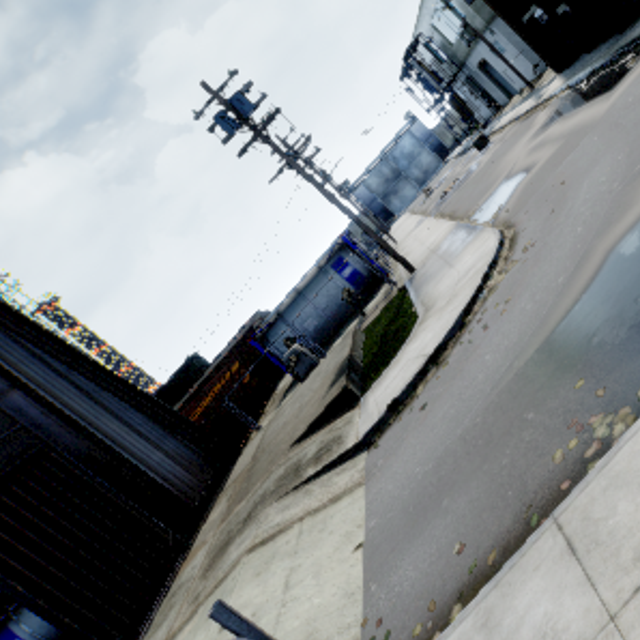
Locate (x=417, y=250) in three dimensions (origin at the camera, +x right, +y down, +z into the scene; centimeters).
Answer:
(452, -311, 3009)

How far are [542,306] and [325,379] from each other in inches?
421

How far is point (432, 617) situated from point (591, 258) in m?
5.76

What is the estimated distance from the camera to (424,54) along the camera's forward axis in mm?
63346

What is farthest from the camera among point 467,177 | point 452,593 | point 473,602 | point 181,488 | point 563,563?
point 467,177

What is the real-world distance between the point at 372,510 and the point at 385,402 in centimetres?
367

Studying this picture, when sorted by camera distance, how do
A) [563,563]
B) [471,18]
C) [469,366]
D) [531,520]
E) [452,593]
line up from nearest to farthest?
[563,563] → [531,520] → [452,593] → [469,366] → [471,18]

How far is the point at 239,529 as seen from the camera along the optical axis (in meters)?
14.3

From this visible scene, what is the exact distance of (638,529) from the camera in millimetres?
4295

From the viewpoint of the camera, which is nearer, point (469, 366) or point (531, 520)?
point (531, 520)

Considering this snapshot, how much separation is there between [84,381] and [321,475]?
1171 centimetres

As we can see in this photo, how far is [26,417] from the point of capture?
752 inches

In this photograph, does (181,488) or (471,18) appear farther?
(471,18)

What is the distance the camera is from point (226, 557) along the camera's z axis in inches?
526

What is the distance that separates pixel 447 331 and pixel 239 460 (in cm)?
1241

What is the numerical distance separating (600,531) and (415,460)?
5541mm

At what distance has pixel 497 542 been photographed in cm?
630

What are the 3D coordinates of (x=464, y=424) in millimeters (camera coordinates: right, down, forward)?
(2076, 1449, 9390)

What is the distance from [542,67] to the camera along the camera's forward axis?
43.4m

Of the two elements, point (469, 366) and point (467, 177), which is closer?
point (469, 366)

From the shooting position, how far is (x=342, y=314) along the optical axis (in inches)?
1345

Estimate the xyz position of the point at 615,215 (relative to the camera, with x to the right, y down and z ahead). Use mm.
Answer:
(4675, -1647, 10127)

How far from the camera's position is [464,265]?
56.4 ft
